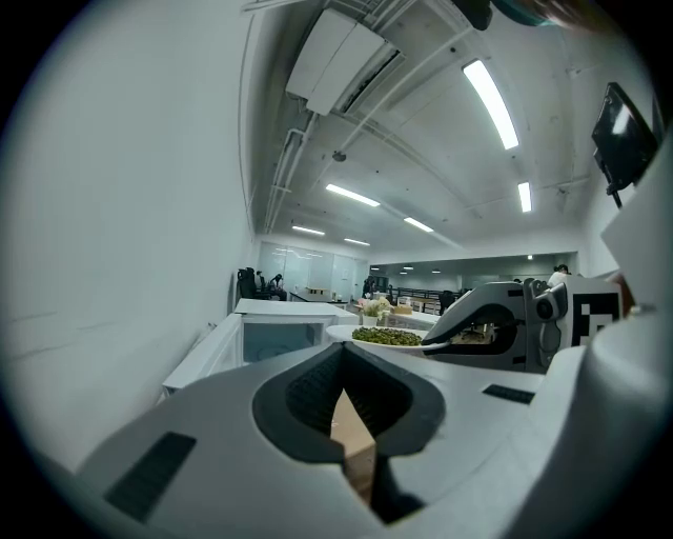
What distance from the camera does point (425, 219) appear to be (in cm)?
478.8

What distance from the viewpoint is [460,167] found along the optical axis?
219.8cm

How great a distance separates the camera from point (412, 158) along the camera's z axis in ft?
7.39

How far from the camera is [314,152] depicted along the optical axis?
2707 mm

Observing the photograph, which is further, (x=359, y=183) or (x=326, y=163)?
(x=359, y=183)

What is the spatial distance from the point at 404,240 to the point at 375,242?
3.460 feet

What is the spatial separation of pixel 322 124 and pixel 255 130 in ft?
4.33

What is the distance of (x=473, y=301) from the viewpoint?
0.12 metres

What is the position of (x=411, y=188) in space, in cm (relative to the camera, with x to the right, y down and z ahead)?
(177.8, -192.8, 347.3)

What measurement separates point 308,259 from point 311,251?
315mm

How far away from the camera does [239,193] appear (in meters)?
1.55

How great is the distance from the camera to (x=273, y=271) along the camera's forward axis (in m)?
5.05

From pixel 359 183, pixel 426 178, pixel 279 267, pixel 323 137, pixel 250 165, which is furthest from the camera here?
pixel 279 267

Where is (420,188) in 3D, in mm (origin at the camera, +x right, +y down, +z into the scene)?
(1963, -1906, 3387)

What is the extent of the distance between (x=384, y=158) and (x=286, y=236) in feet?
12.59

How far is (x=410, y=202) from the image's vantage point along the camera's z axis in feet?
13.33

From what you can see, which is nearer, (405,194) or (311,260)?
(405,194)

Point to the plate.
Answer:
(386, 338)
